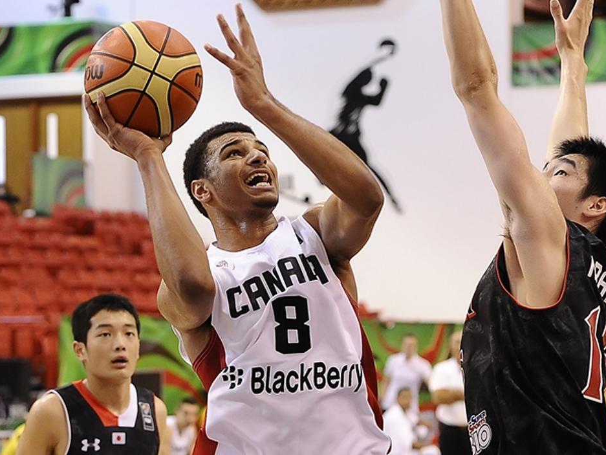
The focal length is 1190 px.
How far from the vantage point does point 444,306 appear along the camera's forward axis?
56.1 feet

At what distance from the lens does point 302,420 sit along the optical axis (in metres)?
3.38

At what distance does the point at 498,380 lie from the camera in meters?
3.13

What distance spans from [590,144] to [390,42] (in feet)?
47.1

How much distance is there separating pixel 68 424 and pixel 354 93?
1339 centimetres

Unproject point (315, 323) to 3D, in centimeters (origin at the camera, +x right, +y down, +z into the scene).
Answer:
(4, 28, 345)

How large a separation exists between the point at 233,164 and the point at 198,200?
237 mm

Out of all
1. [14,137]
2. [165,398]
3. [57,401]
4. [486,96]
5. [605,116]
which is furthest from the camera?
[14,137]

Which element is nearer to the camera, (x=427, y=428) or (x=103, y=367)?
(x=103, y=367)

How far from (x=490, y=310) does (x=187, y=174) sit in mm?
1095

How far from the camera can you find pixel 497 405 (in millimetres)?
3132

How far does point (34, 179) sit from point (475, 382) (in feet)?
49.7

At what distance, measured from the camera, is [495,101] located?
9.99 ft

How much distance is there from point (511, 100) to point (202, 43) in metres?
4.71

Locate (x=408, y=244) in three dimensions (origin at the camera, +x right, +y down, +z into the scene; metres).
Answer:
(1.53, 0.24, 17.30)

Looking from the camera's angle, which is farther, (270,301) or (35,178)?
(35,178)

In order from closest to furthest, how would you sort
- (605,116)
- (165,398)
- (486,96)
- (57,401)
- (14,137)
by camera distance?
(486,96) < (57,401) < (165,398) < (605,116) < (14,137)

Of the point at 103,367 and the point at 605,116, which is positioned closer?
the point at 103,367

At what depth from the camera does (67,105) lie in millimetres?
19408

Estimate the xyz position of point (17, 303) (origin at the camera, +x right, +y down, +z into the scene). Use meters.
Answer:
(-3.40, 0.91, 14.10)

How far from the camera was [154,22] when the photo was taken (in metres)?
3.72

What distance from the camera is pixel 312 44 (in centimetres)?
1791

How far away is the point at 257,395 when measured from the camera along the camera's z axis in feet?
11.1
